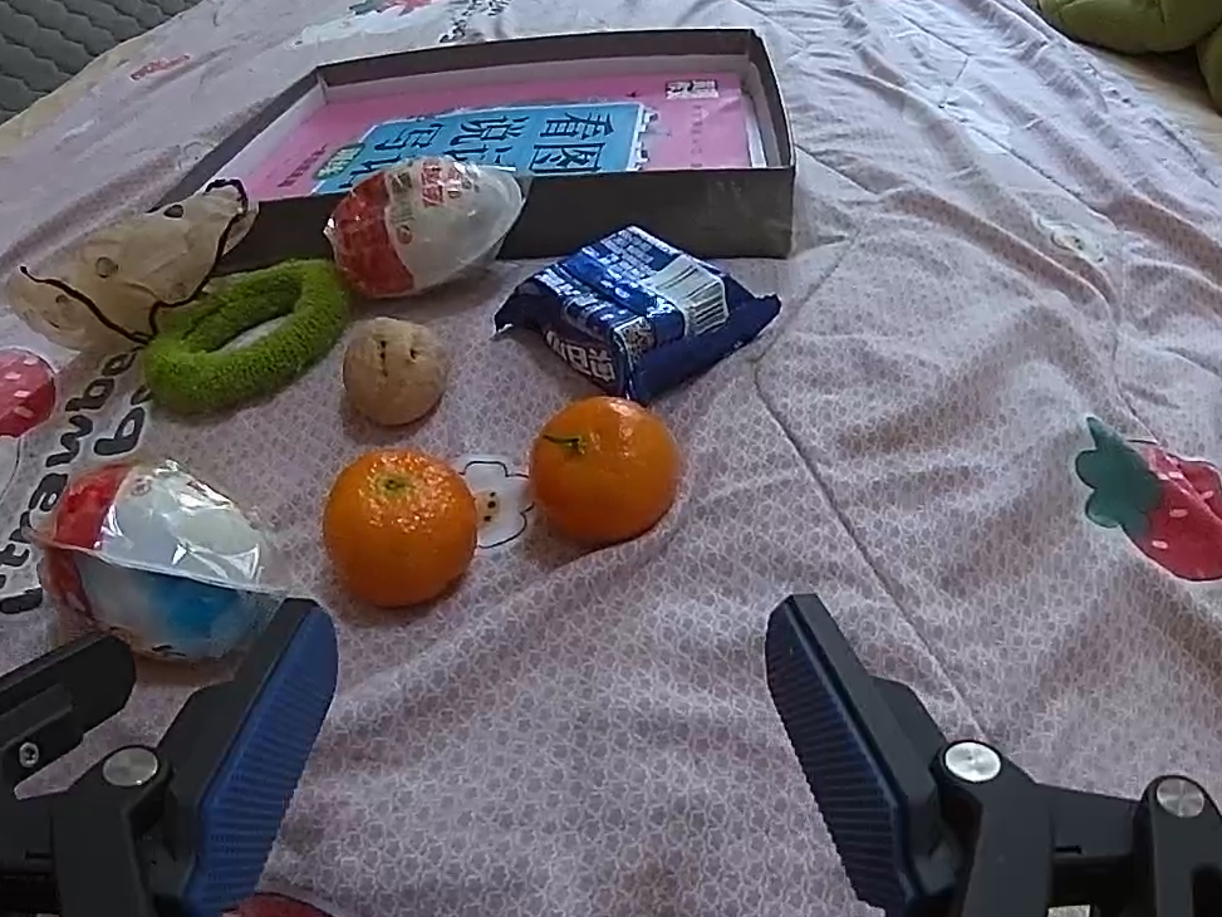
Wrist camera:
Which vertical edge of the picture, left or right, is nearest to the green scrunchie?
left

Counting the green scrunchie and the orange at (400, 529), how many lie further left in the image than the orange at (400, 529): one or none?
one

